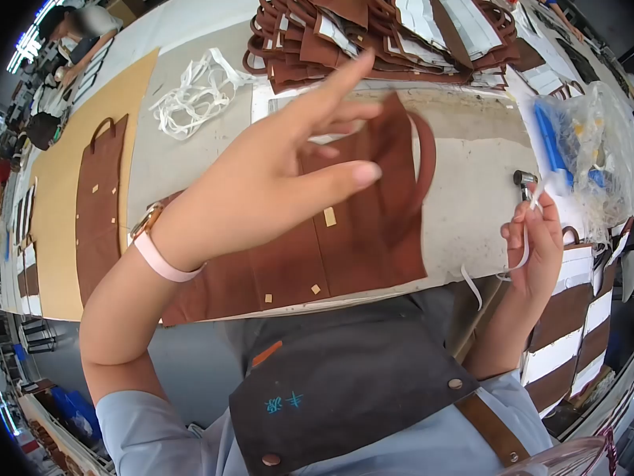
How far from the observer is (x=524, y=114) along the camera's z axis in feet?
1.160

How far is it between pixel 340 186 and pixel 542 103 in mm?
624

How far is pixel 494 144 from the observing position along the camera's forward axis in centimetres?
36.2

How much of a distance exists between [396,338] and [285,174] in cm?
21.7

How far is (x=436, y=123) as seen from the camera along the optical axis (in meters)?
0.374

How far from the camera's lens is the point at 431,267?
348 millimetres

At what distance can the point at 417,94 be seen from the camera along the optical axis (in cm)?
37.9

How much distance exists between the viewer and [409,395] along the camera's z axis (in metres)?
0.184

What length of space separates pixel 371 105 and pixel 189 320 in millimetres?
412

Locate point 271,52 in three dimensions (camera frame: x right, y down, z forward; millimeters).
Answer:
(-93, -350, 358)

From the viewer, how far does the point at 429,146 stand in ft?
0.561

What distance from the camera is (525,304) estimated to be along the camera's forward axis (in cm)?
19.7

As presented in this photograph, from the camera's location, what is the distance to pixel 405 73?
0.360 metres

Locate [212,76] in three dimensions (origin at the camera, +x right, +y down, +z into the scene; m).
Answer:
(-0.230, -0.344, 0.403)

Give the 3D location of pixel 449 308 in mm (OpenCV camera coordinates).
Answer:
(269, 143, 430)
